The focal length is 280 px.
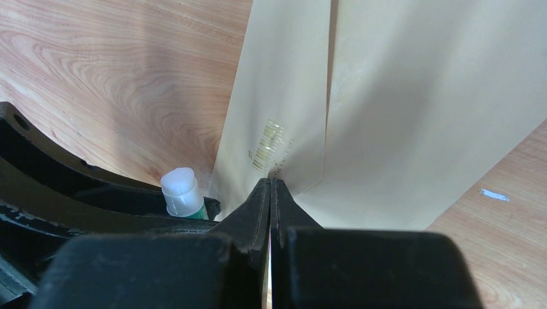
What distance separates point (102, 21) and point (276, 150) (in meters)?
0.13

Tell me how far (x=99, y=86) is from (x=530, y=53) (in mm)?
226

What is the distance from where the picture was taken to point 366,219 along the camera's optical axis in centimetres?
13.5

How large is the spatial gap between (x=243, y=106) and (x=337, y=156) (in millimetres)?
52

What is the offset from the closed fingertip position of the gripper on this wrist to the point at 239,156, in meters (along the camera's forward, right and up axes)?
(0.007, -0.012, 0.016)

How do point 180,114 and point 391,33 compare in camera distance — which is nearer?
point 391,33

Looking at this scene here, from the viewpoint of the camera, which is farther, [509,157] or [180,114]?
[180,114]

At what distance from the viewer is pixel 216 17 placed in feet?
0.41

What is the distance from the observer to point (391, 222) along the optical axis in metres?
0.13

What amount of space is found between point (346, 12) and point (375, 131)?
4.7 cm

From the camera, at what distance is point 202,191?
18.9 cm

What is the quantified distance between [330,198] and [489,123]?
72mm

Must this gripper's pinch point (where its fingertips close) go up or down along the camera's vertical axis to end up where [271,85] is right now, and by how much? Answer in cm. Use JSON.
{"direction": "up", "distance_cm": 4.9}

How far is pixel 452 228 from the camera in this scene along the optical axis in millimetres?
118

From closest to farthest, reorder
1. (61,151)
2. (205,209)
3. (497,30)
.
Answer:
(497,30), (61,151), (205,209)

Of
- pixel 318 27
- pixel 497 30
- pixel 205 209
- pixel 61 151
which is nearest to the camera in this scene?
pixel 497 30

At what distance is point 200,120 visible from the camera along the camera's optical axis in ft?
0.53

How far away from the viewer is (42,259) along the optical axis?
0.09m

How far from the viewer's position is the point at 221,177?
0.569ft

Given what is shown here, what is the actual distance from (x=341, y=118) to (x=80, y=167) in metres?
0.12

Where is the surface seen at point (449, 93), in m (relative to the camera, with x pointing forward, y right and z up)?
(0.097, 0.063, 0.021)

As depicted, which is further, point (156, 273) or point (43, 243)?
point (43, 243)

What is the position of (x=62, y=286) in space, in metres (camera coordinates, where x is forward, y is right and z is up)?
(0.031, -0.023, -0.015)

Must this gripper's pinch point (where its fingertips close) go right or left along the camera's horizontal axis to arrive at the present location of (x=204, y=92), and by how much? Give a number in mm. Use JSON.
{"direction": "left", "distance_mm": 30}

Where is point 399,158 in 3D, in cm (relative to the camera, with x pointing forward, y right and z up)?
(11.4, 5.3, -0.2)

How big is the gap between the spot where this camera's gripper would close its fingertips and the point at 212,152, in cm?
3.9

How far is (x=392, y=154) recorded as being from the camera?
115 mm
